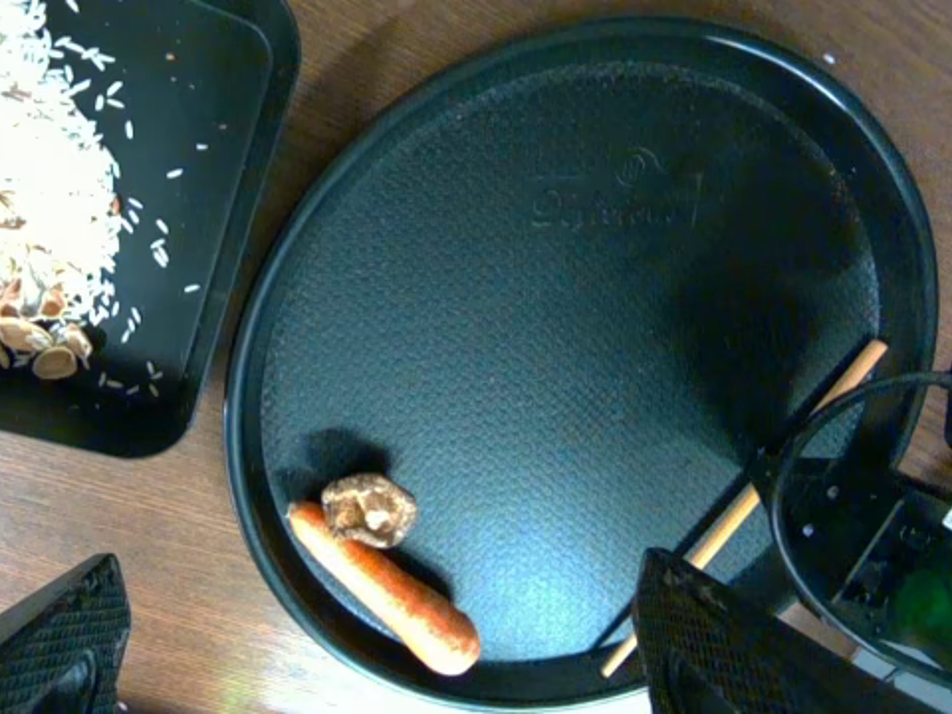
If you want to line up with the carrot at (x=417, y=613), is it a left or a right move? Right.
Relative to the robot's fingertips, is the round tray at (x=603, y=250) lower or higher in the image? Higher.
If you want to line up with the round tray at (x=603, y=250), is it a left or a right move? Right.
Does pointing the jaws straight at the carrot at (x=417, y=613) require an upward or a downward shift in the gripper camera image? Down.
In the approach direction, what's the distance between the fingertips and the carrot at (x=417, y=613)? Approx. 6.6 inches.
